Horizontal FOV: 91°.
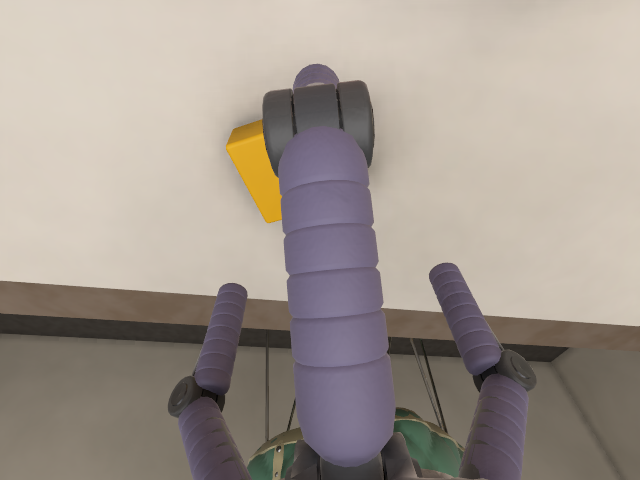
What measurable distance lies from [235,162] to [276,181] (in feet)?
0.072

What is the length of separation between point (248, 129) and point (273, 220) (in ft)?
0.163

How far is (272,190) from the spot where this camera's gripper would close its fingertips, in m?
0.049

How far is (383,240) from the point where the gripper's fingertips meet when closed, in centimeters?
9.6

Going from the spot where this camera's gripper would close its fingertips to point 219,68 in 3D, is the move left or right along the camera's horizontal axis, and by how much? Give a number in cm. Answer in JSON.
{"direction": "left", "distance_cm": 5.1}

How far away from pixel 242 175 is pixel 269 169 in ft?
0.047

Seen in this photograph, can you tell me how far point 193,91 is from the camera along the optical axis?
152 millimetres

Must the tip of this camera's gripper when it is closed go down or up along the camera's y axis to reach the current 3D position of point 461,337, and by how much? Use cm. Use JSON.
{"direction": "down", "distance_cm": 4.0}

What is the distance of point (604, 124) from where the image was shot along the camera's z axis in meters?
0.170

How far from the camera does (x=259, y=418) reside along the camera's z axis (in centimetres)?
146.5

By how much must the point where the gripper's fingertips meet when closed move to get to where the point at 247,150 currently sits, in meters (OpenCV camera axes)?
(-0.039, -0.040, 0.017)

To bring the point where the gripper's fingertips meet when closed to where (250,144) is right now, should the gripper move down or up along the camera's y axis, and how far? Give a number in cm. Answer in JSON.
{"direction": "up", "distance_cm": 4.2}

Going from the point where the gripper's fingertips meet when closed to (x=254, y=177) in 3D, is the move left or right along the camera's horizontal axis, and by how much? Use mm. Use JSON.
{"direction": "left", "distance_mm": 38}

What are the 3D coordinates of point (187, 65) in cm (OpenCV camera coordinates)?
(-6.1, -8.0, 14.4)

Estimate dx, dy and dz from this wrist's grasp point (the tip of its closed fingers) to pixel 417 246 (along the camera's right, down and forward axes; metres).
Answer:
(0.065, 0.007, 0.093)

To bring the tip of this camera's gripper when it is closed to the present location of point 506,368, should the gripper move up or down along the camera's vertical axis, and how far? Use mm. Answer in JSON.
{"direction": "down", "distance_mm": 46}

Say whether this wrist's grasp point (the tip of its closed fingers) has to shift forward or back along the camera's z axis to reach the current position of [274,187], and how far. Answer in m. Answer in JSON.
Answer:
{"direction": "forward", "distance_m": 0.031}

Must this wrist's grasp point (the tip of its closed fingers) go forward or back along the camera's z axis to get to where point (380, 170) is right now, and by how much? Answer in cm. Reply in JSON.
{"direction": "forward", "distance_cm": 5.1}

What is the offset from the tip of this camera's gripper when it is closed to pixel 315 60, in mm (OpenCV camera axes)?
(-7, -80, 12)

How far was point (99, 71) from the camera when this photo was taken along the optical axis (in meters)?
0.145
